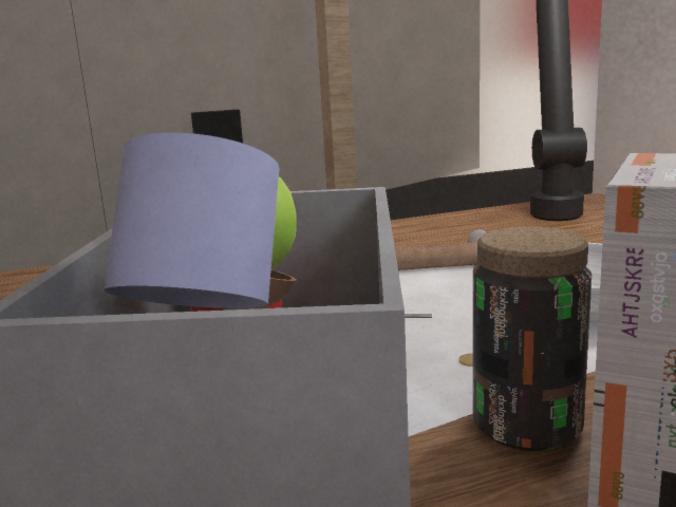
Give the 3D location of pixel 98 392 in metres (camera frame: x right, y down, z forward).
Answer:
(-0.110, 0.064, 0.303)

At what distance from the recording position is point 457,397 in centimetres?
45.0

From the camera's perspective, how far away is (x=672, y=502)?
30.8 centimetres

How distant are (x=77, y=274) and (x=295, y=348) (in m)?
0.176

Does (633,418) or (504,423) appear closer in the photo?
(633,418)

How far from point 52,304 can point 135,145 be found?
0.101 metres

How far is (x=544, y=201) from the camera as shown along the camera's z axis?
2.984 feet

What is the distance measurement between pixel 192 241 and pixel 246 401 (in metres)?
0.085

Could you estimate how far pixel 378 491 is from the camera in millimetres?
312

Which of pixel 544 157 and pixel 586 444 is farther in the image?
pixel 544 157

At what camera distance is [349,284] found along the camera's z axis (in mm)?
591

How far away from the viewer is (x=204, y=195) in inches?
13.19

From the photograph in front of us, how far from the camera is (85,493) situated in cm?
31.9

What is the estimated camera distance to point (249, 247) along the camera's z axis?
0.346m

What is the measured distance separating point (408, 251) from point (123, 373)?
0.459 m

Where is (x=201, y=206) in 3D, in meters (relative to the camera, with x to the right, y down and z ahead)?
(-0.069, -0.024, 0.334)

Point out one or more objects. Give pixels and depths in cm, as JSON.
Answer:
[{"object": "jar", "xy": [530, 336], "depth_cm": 35.8}, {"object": "mug", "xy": [193, 222], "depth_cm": 33.2}]

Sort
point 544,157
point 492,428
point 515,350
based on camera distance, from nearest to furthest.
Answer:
point 515,350 < point 492,428 < point 544,157
